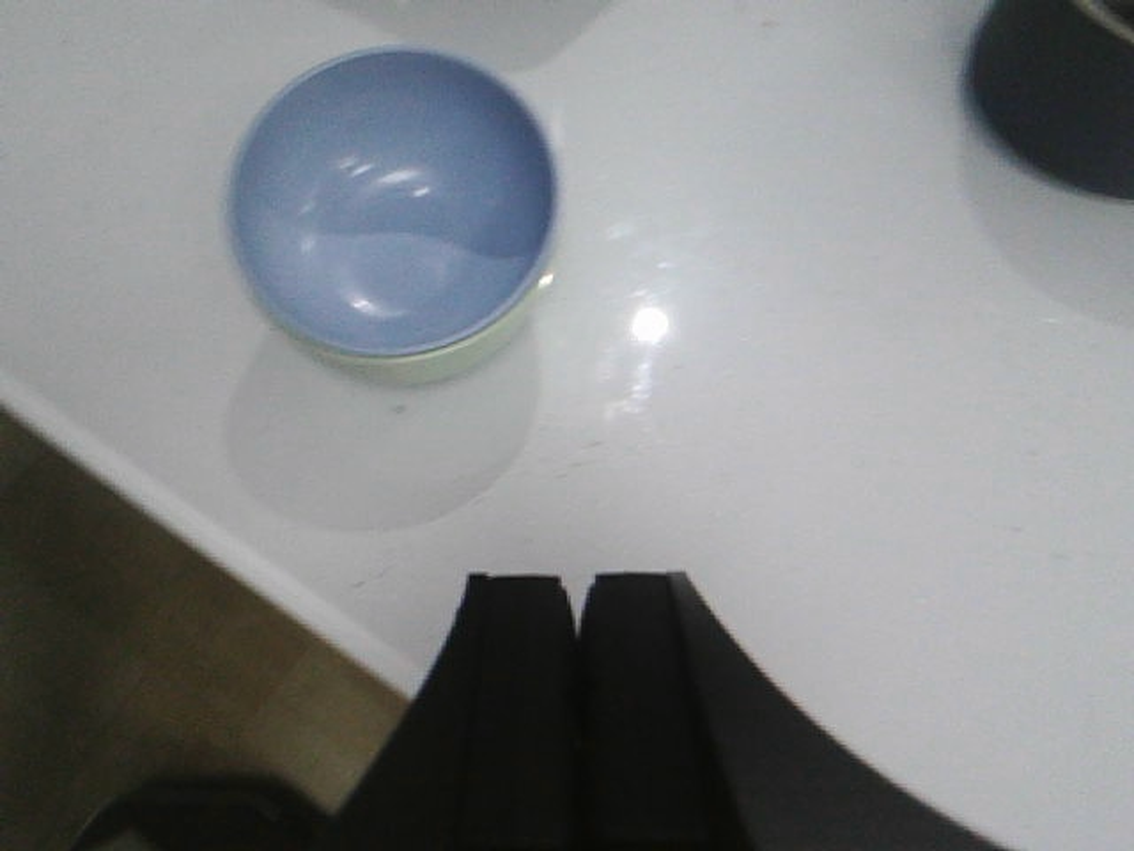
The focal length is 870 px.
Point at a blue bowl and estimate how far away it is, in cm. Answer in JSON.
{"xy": [392, 213], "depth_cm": 41.5}
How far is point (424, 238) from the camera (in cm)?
41.4
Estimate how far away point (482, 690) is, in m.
0.091
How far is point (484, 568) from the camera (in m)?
0.364
